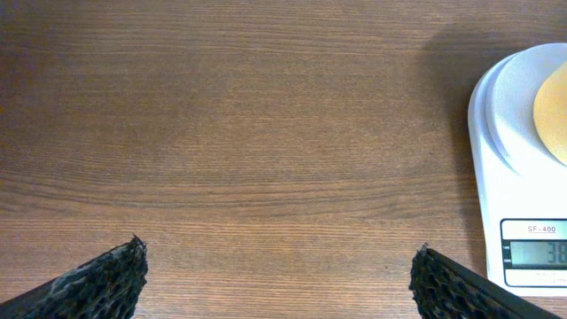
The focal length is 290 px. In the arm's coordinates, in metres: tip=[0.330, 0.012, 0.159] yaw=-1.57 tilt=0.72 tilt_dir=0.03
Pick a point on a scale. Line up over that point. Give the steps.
Scale: at (523, 204)
Where the gripper would land: (288, 247)
Error right in the image ≈ 0.199 m
Error up in the image ≈ 0.036 m
Image right, in the arm's axes = (cos(yaw), sin(yaw)) = (cos(-1.57), sin(-1.57)) = (0.001, -1.000)
Image up, in the arm's axes = (-sin(yaw), cos(yaw)) = (1.000, 0.001)
Move = error right × image right + error up × image up = 0.199 × (0.001, -1.000) + 0.036 × (1.000, 0.001) = (0.036, -0.199) m
Target = tip + move = (0.330, 0.012) + (0.036, -0.199) = (0.366, -0.187) m
Length of the move = √(0.036² + (-0.199)²) = 0.202 m
Already lined up (within 0.02 m)? 0.202 ≥ 0.02, so no
